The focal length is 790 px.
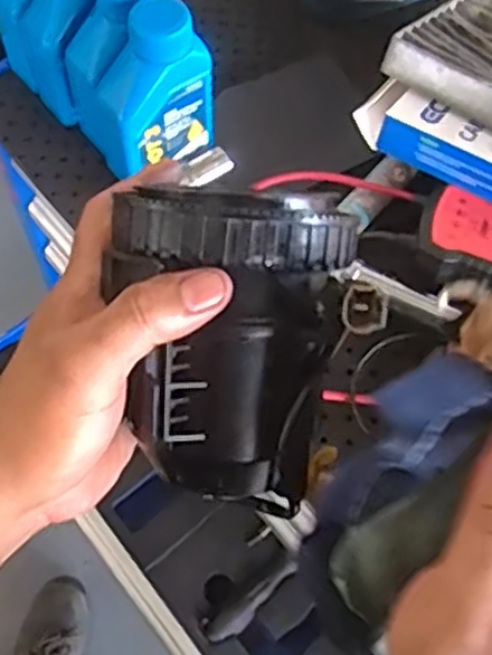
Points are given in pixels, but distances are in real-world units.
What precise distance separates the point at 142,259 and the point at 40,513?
0.348ft

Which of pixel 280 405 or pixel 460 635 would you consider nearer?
pixel 460 635

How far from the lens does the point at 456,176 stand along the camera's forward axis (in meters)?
0.540

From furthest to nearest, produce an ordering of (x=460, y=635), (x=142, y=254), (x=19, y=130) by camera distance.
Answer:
1. (x=19, y=130)
2. (x=142, y=254)
3. (x=460, y=635)

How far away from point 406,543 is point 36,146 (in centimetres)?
45.7

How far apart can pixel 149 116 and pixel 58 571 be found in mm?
1029

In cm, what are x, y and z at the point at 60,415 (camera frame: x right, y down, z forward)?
(-6.4, 3.0, 27.3)

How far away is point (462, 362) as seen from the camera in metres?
0.243

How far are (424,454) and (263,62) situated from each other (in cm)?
50.5

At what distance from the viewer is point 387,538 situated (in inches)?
10.61

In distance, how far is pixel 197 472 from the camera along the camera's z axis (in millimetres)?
314

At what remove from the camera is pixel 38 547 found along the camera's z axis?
1.355m

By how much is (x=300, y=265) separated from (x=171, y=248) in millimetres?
48

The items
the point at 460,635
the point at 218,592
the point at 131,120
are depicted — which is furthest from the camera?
the point at 218,592

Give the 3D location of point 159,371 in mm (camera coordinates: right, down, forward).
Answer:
(-32, 16, 291)

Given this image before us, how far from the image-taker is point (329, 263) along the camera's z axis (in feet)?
0.971

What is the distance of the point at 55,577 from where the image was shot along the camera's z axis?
135.4 cm

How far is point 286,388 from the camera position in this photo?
30.8 centimetres

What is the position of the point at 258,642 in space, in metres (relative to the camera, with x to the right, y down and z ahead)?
(0.012, 0.305, 0.802)

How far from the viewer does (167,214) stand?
11.06 inches

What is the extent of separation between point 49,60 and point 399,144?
26.2cm

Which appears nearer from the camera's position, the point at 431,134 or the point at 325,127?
the point at 431,134
